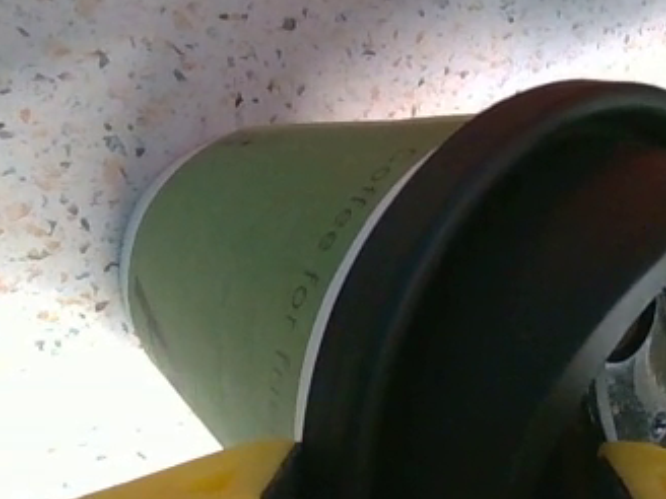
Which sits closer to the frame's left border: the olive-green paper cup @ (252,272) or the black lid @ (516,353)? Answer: the olive-green paper cup
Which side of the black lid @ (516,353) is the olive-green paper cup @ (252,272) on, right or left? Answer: left
